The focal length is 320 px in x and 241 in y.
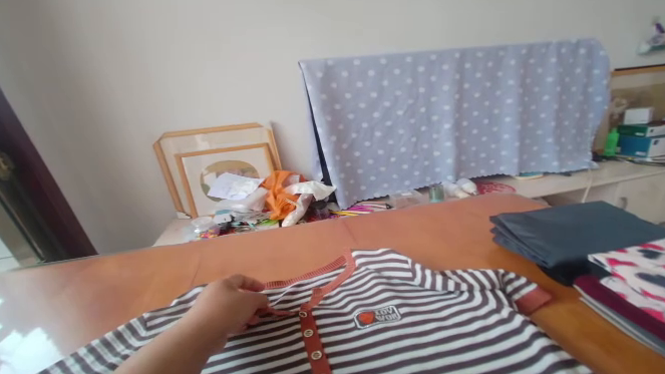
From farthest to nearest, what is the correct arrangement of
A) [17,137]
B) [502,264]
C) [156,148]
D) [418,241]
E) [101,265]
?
[156,148]
[17,137]
[101,265]
[418,241]
[502,264]

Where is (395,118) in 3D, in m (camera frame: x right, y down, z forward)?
(0.242, -0.355, 1.222)

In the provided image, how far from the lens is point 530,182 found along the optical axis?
4.888 ft

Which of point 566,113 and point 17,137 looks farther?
point 566,113

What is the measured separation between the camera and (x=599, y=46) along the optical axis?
129.8 cm

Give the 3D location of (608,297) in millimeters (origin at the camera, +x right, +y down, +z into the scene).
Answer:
(315, 167, 373)

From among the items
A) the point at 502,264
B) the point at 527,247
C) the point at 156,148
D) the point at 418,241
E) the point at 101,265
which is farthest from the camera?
the point at 156,148

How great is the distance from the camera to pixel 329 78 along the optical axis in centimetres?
108.0

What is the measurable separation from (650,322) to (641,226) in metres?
0.23

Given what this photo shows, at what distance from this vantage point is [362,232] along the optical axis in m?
0.66

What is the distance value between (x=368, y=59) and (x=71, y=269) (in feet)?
3.81

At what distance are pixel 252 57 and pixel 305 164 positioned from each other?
24.24 inches

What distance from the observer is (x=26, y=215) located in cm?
109.0

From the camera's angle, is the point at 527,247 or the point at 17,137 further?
the point at 17,137

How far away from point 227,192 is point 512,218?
1.09 m

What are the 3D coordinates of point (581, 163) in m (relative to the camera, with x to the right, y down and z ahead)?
(1.197, -0.153, 1.526)

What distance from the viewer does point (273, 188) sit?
4.131 feet

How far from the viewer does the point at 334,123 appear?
1.16 meters

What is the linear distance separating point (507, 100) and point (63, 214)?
1818mm

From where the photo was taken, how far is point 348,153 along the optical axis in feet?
3.99

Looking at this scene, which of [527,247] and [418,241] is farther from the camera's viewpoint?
[418,241]

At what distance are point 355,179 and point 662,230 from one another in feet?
2.96

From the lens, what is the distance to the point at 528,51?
1235mm
